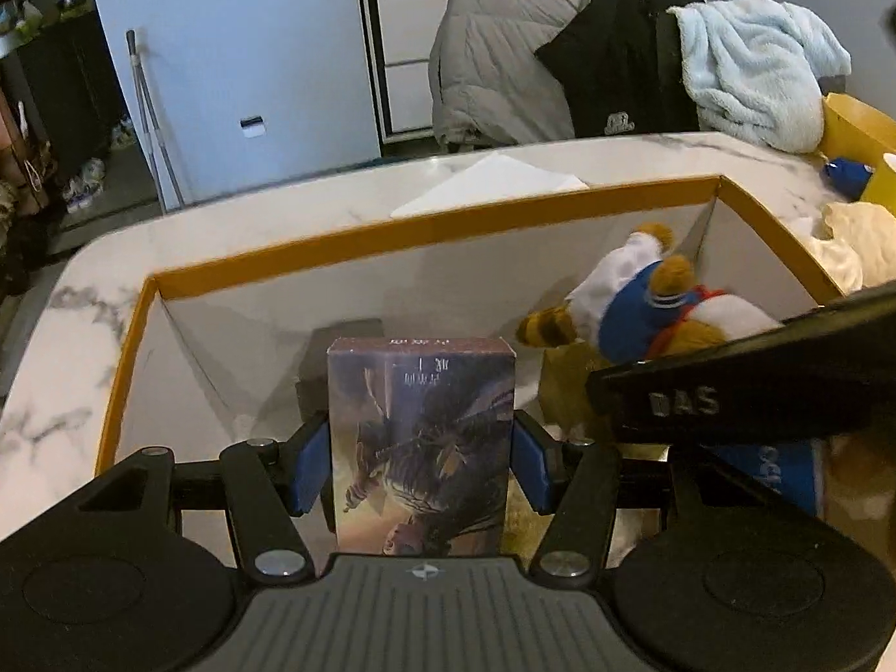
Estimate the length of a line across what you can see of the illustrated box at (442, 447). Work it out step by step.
True span: about 4.8 cm
Edge pixels: (331, 447), (510, 448)
Apparent span = sqrt((510 - 331)^2 + (448 - 447)^2) = 179 px
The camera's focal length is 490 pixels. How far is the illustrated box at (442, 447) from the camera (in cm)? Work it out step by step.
Distance = focal length * true span / apparent span = 490 * 4.8 / 179 = 13.1 cm
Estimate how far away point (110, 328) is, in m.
0.306
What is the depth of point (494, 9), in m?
0.652
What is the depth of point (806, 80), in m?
0.366
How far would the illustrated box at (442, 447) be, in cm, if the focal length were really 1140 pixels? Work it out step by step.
Distance = focal length * true span / apparent span = 1140 * 4.8 / 179 = 30.6 cm
